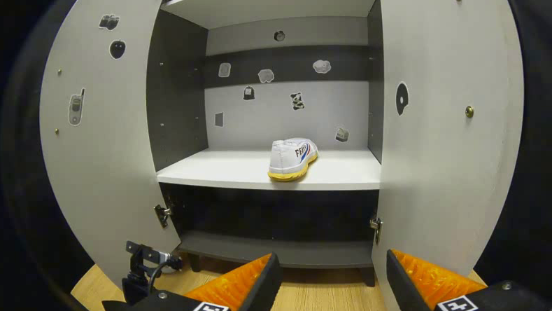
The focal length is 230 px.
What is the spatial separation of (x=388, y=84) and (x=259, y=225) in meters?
0.519

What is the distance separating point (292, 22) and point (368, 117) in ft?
1.323

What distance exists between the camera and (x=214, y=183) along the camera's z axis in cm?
43.6

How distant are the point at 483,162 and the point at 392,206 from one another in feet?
0.704

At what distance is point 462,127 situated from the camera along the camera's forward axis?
119mm

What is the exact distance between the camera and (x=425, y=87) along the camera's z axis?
17.2 cm

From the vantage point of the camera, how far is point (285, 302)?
0.456 m

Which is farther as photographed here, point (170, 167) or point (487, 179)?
point (170, 167)

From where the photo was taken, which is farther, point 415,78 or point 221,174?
point 221,174

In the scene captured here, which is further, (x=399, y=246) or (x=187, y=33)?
(x=187, y=33)

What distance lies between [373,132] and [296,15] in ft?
1.482

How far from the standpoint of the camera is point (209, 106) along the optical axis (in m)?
0.685

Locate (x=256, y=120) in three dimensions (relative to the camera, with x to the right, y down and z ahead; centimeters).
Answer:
(-6.2, -11.7, 66.8)

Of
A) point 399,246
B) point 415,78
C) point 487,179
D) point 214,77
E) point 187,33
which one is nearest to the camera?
point 487,179

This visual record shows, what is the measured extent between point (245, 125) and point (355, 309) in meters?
0.656

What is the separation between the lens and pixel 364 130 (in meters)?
0.606

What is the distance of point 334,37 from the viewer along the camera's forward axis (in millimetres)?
547

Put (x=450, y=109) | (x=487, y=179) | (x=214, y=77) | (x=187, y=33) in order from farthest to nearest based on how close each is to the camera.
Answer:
(x=214, y=77), (x=187, y=33), (x=450, y=109), (x=487, y=179)

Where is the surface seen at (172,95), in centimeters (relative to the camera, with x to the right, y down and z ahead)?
(-28.4, -17.1, 52.9)

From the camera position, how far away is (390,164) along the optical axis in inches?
11.72

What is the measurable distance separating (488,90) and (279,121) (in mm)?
588

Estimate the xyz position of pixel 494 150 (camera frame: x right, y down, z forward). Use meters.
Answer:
(0.125, -0.003, 0.084)

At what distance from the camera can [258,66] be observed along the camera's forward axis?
619 millimetres
